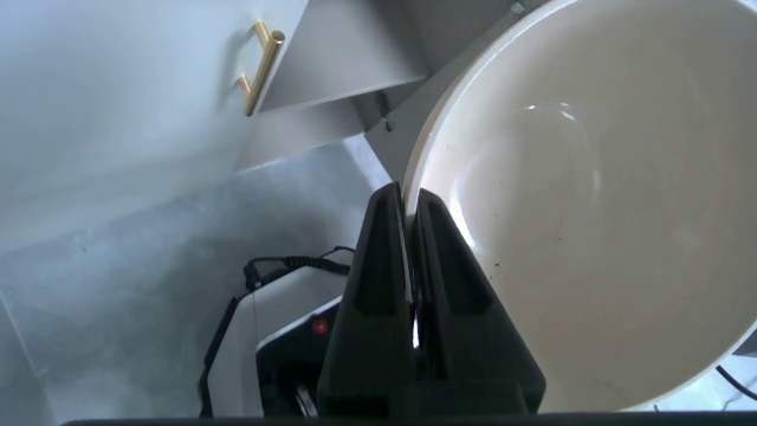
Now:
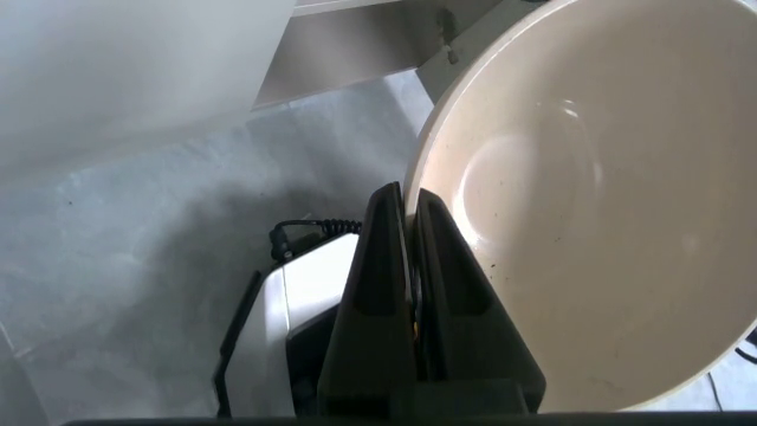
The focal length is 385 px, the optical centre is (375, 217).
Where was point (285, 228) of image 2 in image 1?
[256, 264]
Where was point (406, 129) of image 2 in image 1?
[361, 180]
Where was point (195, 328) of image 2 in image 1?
[183, 351]
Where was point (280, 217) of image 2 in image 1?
[253, 255]
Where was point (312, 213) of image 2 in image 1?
[280, 252]
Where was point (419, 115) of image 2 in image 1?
[370, 167]
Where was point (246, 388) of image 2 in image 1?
[224, 389]
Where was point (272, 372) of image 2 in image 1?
[244, 376]
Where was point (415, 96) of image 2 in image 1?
[366, 153]
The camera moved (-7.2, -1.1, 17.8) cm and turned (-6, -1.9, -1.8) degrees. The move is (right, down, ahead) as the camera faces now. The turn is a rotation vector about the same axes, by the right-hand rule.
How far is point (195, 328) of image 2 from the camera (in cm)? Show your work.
Match in image 1: (183, 351)
Lens distortion: small
Without the rotation = (183, 351) rotated by (6, 1.9, 1.8) degrees = (201, 300)
Shift in y = 300 − 328 = -28 px
Pixels from centre = 300 − 217 = 83 px
Depth = (focal length × move down − pixels from centre × move ahead) ÷ shift = (385 × (-1.1) − 83 × 17.8) ÷ (-28) = (-423.5 − 1477.4) ÷ (-28) = -1900.9 ÷ (-28) = 67.9 cm
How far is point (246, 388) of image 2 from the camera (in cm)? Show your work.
Match in image 1: (224, 389)
Lens distortion: small
Without the rotation = (224, 389) rotated by (6, 1.9, 1.8) degrees = (240, 337)
Shift in y = 337 − 388 = -51 px
Pixels from centre = 337 − 217 = 120 px
Depth = (focal length × move down − pixels from centre × move ahead) ÷ shift = (385 × (-1.1) − 120 × 17.8) ÷ (-51) = (-423.5 − 2136) ÷ (-51) = -2559.5 ÷ (-51) = 50.2 cm
